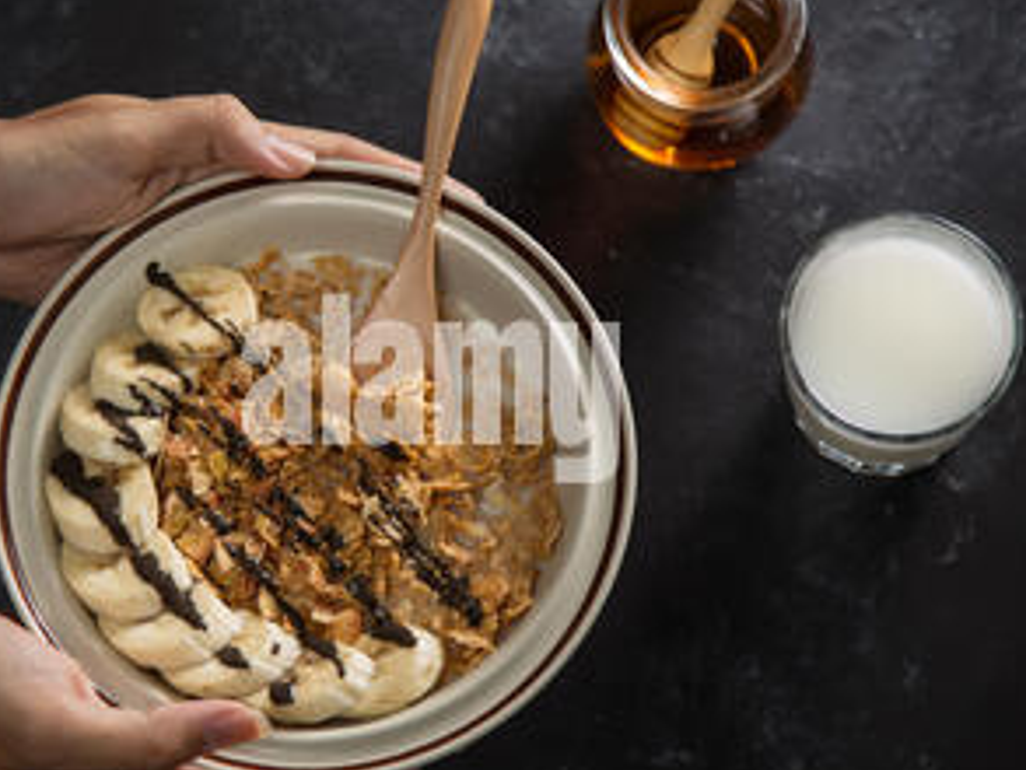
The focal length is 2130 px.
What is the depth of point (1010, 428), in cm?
71.9
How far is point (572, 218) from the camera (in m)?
0.732
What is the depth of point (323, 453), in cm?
68.1
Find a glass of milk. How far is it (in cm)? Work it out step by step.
Location: (898, 341)
Edge pixels: (842, 463), (947, 222)
Size in the image = √((947 - 842)² + (463 - 222)²) = 263 px
Actual size ≈ 8.4 cm
Depth = focal length × actual size / size in the image = 2130 × 8.4 / 263 = 68.0 cm
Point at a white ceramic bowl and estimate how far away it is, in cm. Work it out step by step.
Location: (358, 232)
Edge pixels: (64, 274), (583, 631)
Size in the image = √((583 - 64)² + (631 - 274)²) = 630 px
Actual size ≈ 19.6 cm
Depth = focal length × actual size / size in the image = 2130 × 19.6 / 630 = 66.3 cm
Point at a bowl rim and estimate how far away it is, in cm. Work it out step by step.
Location: (520, 257)
Edge pixels: (29, 320), (604, 593)
Size in the image = √((604 - 29)² + (593 - 320)²) = 637 px
Actual size ≈ 19.9 cm
Depth = focal length × actual size / size in the image = 2130 × 19.9 / 637 = 66.5 cm
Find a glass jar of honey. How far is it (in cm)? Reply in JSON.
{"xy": [737, 54], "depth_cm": 71.2}
